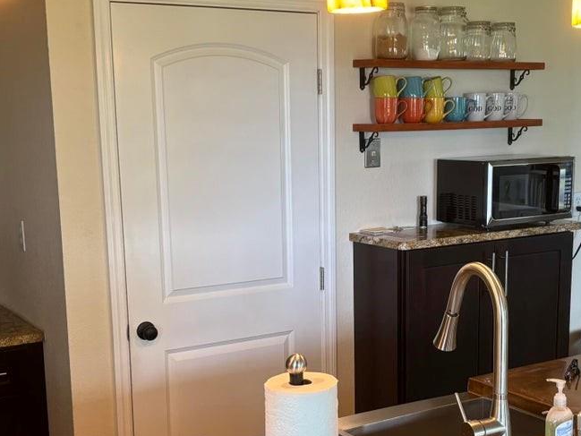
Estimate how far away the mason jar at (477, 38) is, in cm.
380.0
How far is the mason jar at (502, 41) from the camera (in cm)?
387.7
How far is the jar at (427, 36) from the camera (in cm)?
362.6
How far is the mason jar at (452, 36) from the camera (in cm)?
369.8
